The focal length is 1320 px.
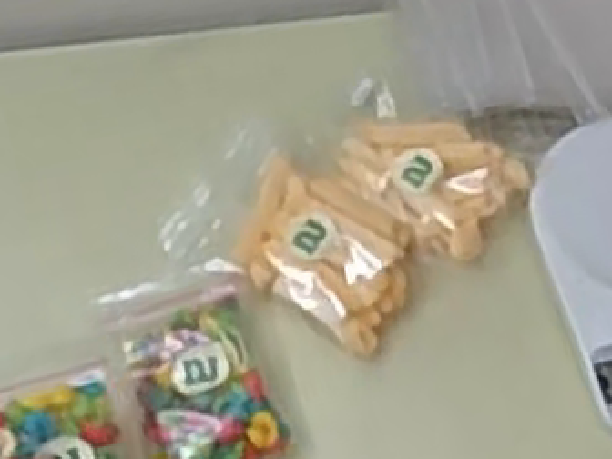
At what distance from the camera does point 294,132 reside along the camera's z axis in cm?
82.6

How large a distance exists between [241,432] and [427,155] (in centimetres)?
19.4

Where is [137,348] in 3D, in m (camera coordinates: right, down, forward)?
(-0.091, 0.065, 0.740)

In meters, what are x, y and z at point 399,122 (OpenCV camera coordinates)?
(0.057, -0.065, 0.803)

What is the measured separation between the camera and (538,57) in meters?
0.792

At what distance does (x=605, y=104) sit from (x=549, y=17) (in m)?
0.065

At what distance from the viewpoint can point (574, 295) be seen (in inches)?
29.47

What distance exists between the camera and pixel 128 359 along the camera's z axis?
29.08 inches

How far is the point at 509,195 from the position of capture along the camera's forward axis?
770mm

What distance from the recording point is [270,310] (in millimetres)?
760

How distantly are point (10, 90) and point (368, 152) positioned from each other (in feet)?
0.774

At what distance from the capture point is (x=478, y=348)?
754 millimetres

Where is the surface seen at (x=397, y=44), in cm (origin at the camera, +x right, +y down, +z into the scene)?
(5.8, -11.7, 83.1)

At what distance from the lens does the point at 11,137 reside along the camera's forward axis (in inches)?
33.29

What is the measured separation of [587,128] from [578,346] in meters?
0.131

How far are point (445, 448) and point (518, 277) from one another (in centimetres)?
10.6

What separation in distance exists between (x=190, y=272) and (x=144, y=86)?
15.3 cm

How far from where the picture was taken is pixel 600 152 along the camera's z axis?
77.0cm
